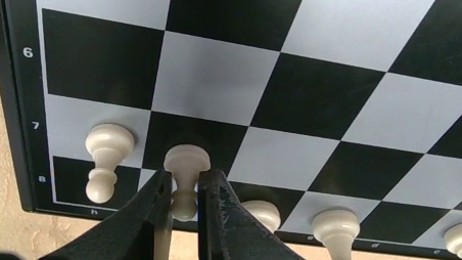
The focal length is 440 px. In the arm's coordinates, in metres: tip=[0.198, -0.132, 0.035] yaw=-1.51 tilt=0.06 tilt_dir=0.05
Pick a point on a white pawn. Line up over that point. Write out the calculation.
White pawn: pixel (110, 138)
Spot straight below the gripper: (192, 178)
Gap right in the image ~ -0.026 m
Gap up in the image ~ 0.016 m
Image right, in the arm's axes = (cos(yaw), sin(yaw)) = (cos(-1.51), sin(-1.51)) = (0.061, -0.998)
Image up, in the arm's axes = (-sin(yaw), cos(yaw)) = (0.998, 0.061)
Move = gap right * image right + gap up * image up = -0.026 * (0.061, -0.998) + 0.016 * (0.998, 0.061) = (0.014, 0.027) m
Goal = tip + move = (0.198, -0.132) + (0.014, 0.027) = (0.212, -0.105) m
Distance to move = sqrt(0.014**2 + 0.027**2) = 0.030 m
Lined up already (within 0.02 m)? 0.030 >= 0.02, so no
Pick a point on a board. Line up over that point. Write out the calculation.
Board: pixel (351, 18)
Spot straight below the gripper: (192, 178)
Gap right in the image ~ 0.042 m
Gap up in the image ~ 0.060 m
Image right, in the arm's axes = (cos(yaw), sin(yaw)) = (cos(-1.51), sin(-1.51)) = (0.061, -0.998)
Image up, in the arm's axes = (-sin(yaw), cos(yaw)) = (0.998, 0.061)
Move = gap right * image right + gap up * image up = 0.042 * (0.061, -0.998) + 0.060 * (0.998, 0.061) = (0.062, -0.038) m
Goal = tip + move = (0.198, -0.132) + (0.062, -0.038) = (0.260, -0.170) m
Distance to move = sqrt(0.062**2 + (-0.038)**2) = 0.073 m
Lined up already (within 0.02 m)? 0.073 >= 0.02, so no
